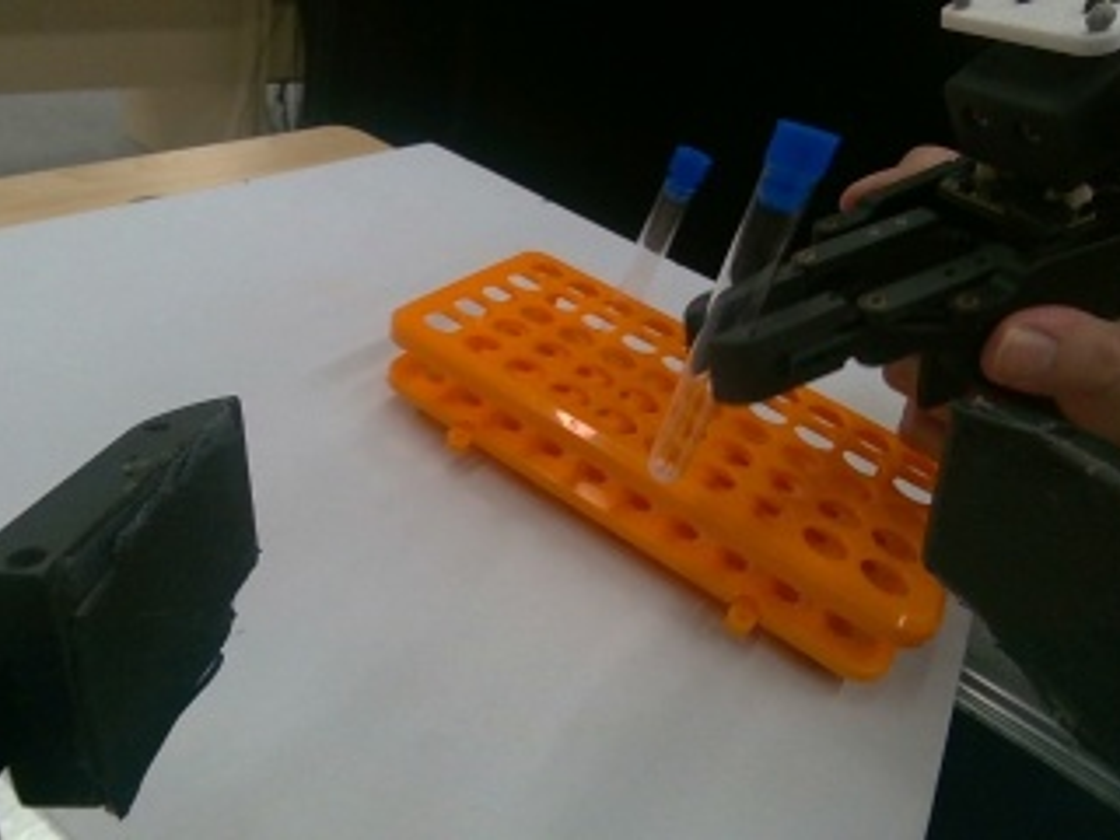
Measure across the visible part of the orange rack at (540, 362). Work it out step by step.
True size ≈ 24.1 cm
Edge pixels: (393, 316), (944, 600)
Size in pixels = sqrt((944 - 393)^2 + (600 - 316)^2) = 620 px
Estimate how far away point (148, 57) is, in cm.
158.9
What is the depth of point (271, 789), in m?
0.213
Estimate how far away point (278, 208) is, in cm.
49.6
